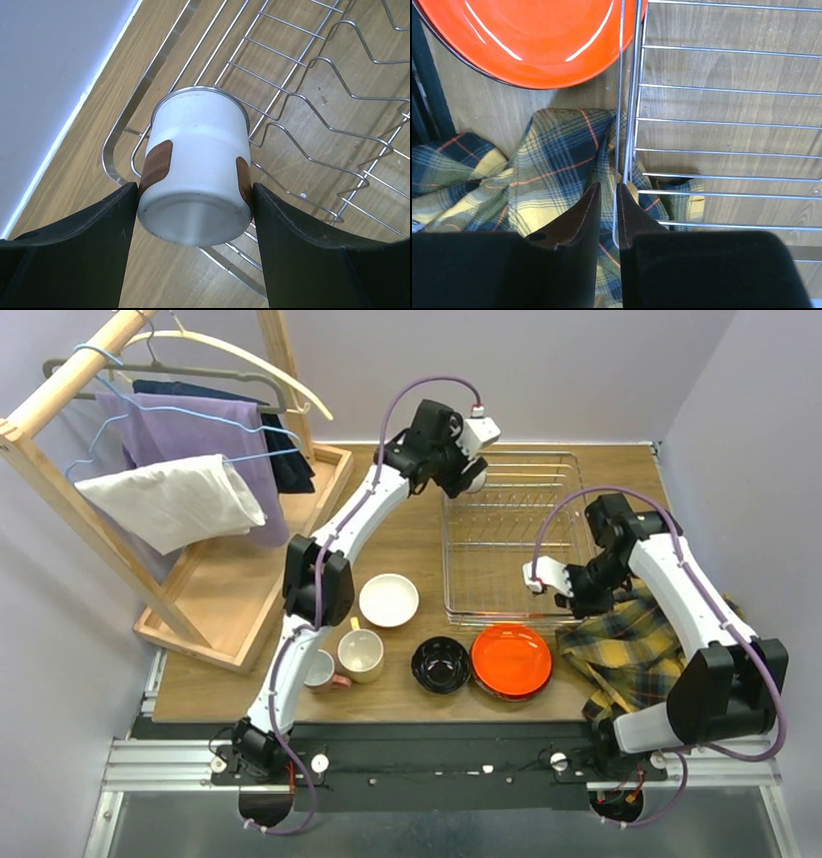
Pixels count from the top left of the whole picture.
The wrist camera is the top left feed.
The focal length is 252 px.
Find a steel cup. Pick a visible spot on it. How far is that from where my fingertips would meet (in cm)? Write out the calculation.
Where the fingertips would meet: pixel (196, 189), depth: about 14.9 cm
Steel cup: pixel (195, 173), depth: about 12.1 cm
Ahead = object depth - fingertip depth = 12.1 - 14.9 = -2.8 cm
Right of the fingertips: about 0.1 cm
Down from the fingertips: about -1.1 cm
Distance = sqrt(ahead^2 + right^2 + down^2) = sqrt((-2.8)^2 + 0.1^2 + (-1.1)^2) = 3.0 cm
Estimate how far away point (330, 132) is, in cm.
26.2
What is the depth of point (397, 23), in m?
0.253
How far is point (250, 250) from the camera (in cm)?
27.3
